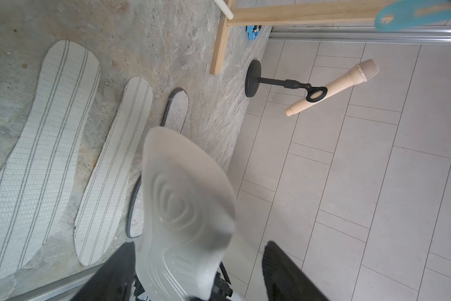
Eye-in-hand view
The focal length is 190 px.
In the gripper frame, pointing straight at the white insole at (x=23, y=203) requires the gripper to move down.
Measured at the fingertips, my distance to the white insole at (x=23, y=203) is 19.3 centimetres.
